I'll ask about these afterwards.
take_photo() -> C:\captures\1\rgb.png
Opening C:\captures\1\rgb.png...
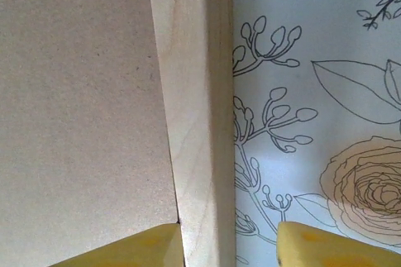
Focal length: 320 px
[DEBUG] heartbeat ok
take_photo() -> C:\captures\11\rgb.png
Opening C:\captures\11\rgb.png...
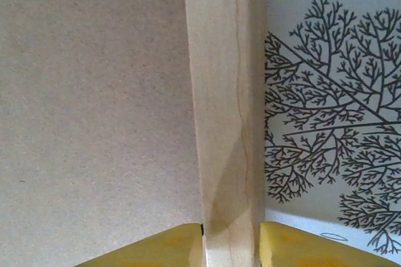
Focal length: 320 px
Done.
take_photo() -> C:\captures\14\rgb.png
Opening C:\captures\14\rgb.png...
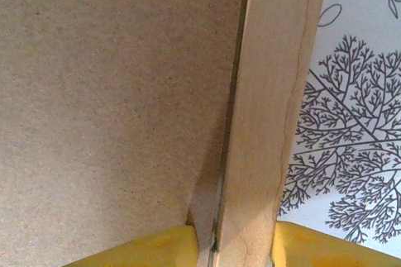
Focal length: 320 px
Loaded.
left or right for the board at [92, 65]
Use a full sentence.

The board at [92, 65] lies to the gripper's left.

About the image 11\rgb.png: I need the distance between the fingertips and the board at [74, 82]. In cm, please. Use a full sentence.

The board at [74, 82] sits 7.2 cm from the gripper's fingertips.

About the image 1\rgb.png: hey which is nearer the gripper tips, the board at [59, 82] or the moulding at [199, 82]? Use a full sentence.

If you compare the board at [59, 82] and the moulding at [199, 82], the one nearest the gripper jaws is the moulding.

